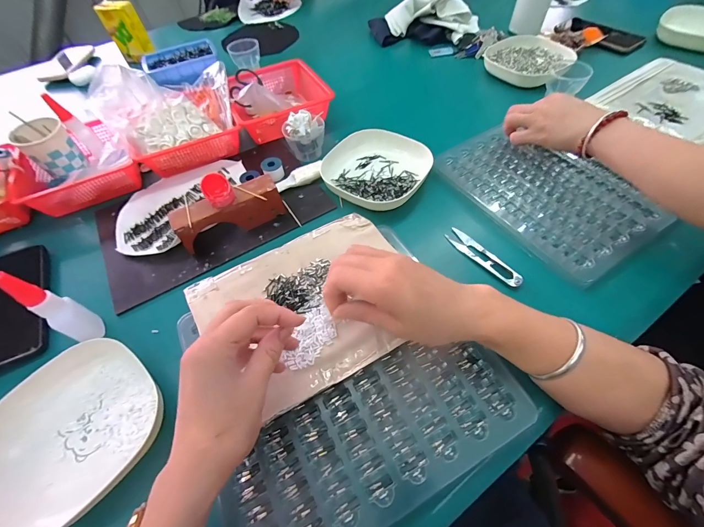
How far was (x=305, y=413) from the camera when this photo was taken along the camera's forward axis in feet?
0.97

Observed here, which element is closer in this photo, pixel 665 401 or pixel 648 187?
pixel 665 401

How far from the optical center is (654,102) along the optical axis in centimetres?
52.9

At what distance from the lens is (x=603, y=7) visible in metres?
0.84

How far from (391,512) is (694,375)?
0.27 metres

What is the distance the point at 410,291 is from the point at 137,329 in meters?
0.31

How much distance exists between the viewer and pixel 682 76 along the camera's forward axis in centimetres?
56.4

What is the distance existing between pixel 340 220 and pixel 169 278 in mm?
223

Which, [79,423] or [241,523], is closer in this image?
[241,523]

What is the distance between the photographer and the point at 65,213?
45.8 cm

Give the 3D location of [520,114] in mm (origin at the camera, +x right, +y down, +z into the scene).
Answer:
(230, -204, 439)

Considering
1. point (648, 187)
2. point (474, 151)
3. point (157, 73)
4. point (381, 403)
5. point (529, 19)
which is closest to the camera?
point (381, 403)

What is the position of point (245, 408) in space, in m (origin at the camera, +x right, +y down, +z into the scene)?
(-0.074, 0.101, 0.224)

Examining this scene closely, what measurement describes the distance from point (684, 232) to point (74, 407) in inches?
27.04

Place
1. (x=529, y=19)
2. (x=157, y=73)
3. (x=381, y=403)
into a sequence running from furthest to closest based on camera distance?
(x=529, y=19) → (x=157, y=73) → (x=381, y=403)

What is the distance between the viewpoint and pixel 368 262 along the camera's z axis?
275 mm

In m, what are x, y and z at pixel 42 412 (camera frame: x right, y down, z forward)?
(-0.284, 0.137, 0.295)

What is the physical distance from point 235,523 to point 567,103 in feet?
1.88

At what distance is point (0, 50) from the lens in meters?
1.60

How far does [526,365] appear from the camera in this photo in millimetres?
274

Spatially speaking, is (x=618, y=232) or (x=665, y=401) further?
(x=618, y=232)

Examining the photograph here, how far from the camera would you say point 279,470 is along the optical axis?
272 mm

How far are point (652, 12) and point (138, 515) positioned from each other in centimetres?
137.8
